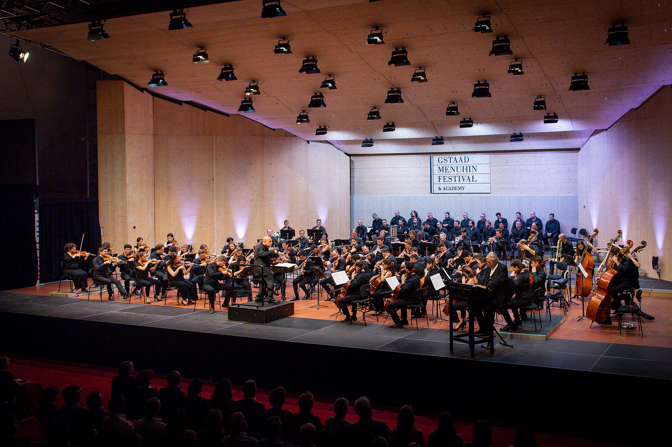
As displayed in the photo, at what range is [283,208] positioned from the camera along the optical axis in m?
18.5

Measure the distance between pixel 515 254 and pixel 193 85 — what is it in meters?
12.4

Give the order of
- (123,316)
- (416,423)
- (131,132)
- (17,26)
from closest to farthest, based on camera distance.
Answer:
(416,423) → (123,316) → (17,26) → (131,132)

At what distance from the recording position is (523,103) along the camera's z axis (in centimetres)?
1360

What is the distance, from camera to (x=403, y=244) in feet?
49.8

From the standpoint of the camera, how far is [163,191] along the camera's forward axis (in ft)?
55.1

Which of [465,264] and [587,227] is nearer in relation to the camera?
[465,264]

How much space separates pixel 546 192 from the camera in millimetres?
19960

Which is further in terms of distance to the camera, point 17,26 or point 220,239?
point 220,239

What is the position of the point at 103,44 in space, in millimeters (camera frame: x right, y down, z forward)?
(-5337, -4122, 11464)

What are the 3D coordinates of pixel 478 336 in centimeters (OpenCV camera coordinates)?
(197, 156, 687)

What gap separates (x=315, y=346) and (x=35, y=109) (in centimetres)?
1266

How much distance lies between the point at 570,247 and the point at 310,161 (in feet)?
34.5

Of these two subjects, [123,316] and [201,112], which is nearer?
[123,316]

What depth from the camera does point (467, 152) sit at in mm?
20844

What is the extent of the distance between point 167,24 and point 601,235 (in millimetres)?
14323

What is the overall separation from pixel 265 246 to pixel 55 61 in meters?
10.5

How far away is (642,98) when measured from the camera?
12.8 meters

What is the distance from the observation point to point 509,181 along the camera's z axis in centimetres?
2039

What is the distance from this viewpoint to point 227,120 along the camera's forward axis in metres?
17.8

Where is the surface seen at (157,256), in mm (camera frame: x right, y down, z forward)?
(-4530, 840, 12614)

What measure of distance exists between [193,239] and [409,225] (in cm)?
823

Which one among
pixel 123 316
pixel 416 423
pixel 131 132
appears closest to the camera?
pixel 416 423
